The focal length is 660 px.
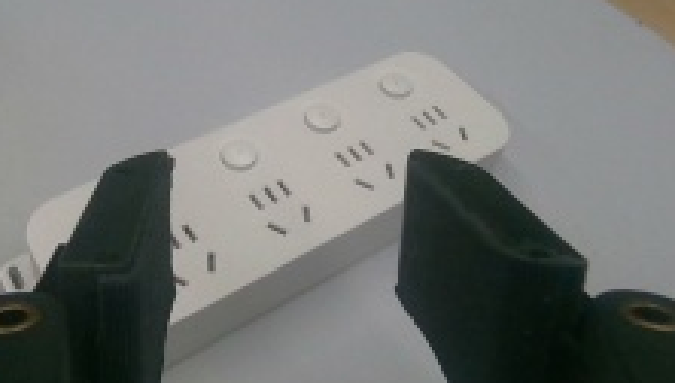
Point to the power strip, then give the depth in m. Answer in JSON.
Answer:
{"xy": [263, 208], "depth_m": 0.250}

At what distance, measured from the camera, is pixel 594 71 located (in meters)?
0.393

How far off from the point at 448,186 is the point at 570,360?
26 mm

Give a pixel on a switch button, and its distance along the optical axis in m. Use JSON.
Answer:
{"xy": [235, 156], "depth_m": 0.260}

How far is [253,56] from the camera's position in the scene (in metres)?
0.347

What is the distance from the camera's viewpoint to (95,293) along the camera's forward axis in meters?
0.068

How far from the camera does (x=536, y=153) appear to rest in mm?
344

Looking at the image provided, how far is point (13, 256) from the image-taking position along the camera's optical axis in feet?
0.815

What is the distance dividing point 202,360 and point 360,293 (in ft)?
0.230

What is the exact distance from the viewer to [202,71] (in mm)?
333

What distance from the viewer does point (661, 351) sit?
2.73 inches

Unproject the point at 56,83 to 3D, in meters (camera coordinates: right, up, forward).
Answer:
(-0.139, 0.054, 0.308)

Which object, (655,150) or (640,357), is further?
(655,150)

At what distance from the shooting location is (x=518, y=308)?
7.8cm

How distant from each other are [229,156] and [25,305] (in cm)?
19.6

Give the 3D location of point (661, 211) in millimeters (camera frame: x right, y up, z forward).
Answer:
(146, -8, 337)

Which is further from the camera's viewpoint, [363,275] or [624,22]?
[624,22]

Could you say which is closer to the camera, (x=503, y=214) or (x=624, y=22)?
(x=503, y=214)
